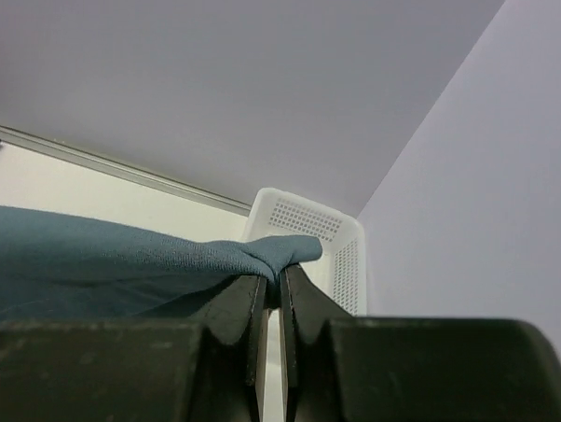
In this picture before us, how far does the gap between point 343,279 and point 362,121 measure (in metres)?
0.345

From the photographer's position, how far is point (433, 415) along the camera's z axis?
0.093 feet

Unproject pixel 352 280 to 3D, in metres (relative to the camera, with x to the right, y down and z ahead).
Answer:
(0.155, 0.148, 0.790)

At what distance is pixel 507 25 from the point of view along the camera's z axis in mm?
577

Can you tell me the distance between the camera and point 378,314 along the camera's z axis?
2.326 ft

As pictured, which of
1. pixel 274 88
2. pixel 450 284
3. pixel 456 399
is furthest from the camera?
pixel 274 88

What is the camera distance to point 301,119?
76.8cm

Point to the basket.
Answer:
(319, 232)

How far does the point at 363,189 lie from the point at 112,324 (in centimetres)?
87.5

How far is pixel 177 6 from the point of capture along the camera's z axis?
0.638 metres

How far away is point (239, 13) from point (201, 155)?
1.089 ft

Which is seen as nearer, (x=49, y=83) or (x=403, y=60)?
(x=403, y=60)

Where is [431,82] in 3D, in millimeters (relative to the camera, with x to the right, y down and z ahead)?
(284, -242, 691)

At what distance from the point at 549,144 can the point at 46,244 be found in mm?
524

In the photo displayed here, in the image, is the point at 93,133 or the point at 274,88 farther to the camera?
the point at 93,133

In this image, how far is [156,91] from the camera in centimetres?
75.6

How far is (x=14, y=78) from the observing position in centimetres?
76.6

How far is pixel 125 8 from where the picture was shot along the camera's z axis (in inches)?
25.53
